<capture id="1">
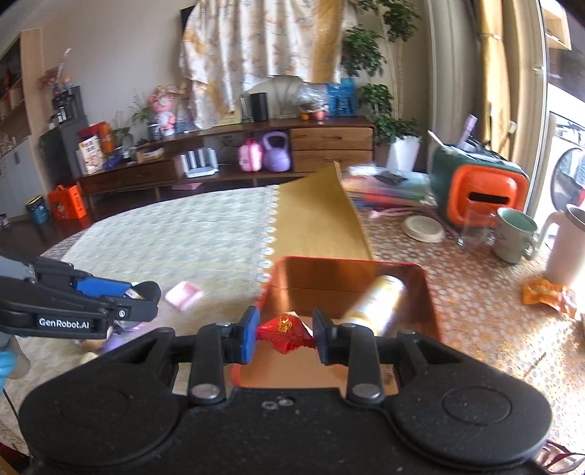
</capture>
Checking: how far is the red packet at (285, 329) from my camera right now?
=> 131 mm
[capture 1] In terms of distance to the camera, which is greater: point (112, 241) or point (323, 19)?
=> Point (323, 19)
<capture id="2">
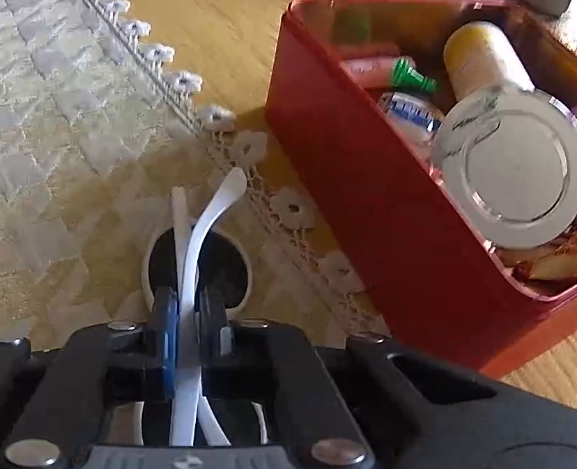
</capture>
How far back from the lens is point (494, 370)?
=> 178 mm
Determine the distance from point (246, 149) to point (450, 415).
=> 197 mm
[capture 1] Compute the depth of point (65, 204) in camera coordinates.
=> 1885 mm
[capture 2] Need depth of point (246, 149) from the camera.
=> 250 mm
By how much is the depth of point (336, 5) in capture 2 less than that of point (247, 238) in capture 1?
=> 251 mm
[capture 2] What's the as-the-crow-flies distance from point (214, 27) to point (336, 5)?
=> 110 mm
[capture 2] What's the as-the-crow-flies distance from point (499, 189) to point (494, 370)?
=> 74 mm
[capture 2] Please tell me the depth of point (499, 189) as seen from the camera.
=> 207 mm
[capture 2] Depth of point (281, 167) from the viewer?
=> 247 mm
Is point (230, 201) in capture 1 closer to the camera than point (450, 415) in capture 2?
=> No
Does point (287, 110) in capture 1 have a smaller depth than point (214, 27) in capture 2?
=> No
